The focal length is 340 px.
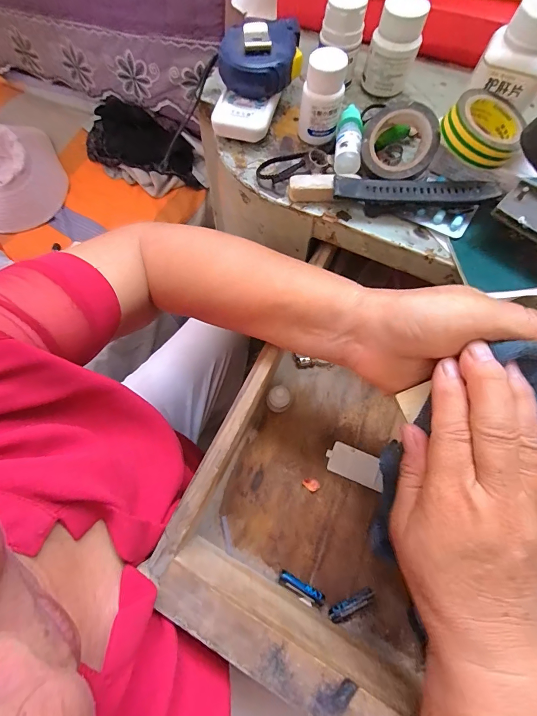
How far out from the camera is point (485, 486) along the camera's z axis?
18.3cm

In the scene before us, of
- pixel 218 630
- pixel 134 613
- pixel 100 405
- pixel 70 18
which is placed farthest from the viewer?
pixel 70 18

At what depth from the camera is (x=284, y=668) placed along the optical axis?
220 mm

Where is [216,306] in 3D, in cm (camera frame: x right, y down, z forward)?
(-4.3, -4.2, 26.8)

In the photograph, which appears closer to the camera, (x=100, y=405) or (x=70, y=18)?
(x=100, y=405)

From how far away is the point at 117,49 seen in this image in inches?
25.50

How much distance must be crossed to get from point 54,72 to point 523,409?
110.8 cm

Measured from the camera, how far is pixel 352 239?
28.0 cm

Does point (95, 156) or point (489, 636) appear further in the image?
point (95, 156)

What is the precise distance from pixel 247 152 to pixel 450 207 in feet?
0.578

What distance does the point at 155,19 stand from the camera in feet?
1.936

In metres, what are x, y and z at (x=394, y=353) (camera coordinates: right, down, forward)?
(0.078, -0.004, 0.219)

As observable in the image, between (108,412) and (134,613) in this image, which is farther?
(108,412)

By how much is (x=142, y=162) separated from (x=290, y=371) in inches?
25.47

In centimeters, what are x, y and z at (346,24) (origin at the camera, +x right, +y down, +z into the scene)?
(6.4, -27.9, 27.5)

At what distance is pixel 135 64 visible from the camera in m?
0.649

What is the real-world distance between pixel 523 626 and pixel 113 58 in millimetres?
1006

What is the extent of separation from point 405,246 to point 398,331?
95 mm

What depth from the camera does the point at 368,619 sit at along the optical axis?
311 mm

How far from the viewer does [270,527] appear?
1.084 ft

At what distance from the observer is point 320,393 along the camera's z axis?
0.360 meters

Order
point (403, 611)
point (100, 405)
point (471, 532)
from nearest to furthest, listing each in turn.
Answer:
point (471, 532) → point (100, 405) → point (403, 611)

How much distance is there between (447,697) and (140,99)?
985 mm
